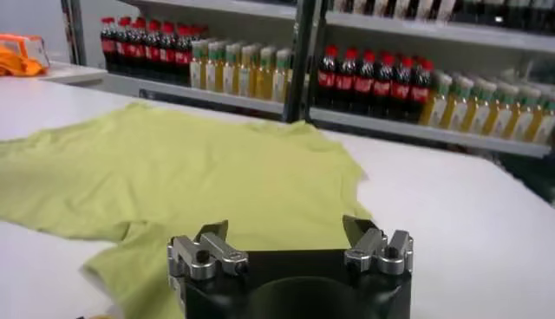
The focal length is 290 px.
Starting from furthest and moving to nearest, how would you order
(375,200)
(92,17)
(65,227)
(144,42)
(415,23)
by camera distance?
(92,17) → (144,42) → (415,23) → (375,200) → (65,227)

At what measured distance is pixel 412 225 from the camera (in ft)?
1.205

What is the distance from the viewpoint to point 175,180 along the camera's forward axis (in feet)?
1.306

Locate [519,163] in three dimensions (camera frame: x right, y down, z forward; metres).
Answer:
(0.971, 0.002, 1.160)

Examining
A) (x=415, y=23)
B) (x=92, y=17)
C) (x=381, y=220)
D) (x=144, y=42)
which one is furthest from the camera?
(x=92, y=17)

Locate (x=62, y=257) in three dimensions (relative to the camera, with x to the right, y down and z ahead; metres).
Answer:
(-0.195, 0.084, 0.254)

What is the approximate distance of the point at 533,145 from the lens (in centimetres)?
102.8

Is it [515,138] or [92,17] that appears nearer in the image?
[515,138]

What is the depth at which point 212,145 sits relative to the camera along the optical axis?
1.706ft

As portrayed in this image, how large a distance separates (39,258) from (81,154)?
22.5 centimetres

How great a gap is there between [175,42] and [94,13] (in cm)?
99.4

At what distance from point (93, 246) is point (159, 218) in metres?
0.069

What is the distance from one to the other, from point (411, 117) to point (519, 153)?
1.613 ft

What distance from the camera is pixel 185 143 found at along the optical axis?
51.3 cm

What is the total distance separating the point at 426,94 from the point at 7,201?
116.9 centimetres

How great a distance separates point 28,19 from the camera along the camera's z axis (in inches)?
69.15

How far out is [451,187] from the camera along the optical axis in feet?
1.578

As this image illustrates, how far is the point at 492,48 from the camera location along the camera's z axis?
4.086 ft

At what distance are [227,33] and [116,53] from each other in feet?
1.696

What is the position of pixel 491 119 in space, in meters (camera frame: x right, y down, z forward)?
(0.776, -0.161, 1.049)

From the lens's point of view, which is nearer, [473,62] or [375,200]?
[375,200]

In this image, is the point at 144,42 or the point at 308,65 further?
the point at 144,42

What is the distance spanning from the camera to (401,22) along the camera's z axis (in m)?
1.003
